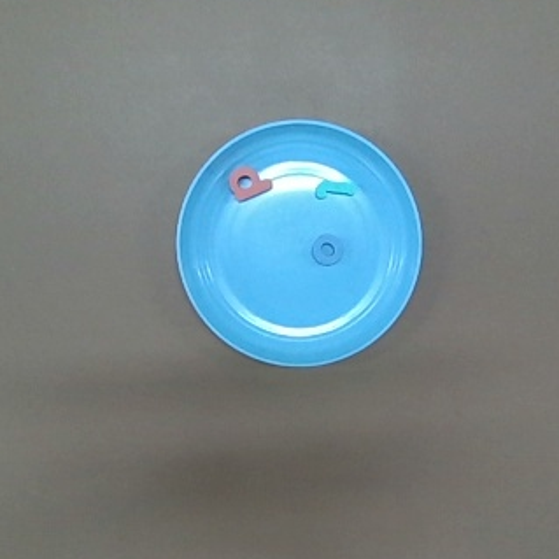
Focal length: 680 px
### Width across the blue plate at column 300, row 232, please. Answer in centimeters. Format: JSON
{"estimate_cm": 19.6}

